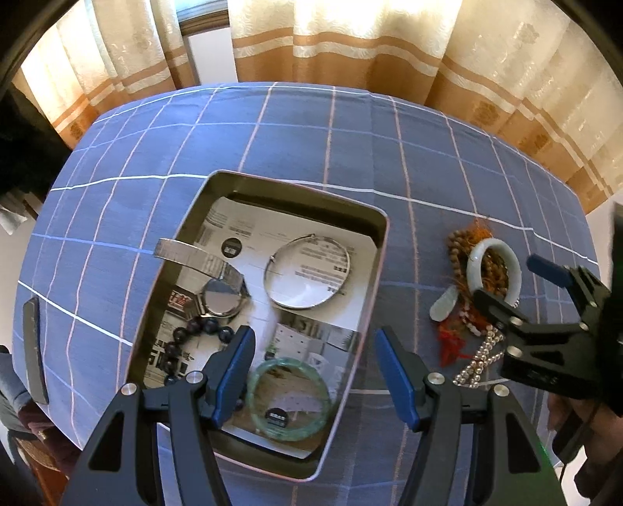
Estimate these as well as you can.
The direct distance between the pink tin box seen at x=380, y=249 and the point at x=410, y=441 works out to 7 inches.
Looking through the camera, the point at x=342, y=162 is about 9 inches away.
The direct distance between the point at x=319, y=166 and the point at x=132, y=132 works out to 12 inches.
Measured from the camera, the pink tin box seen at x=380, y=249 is 7 inches away.
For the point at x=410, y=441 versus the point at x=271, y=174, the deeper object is the point at x=271, y=174.
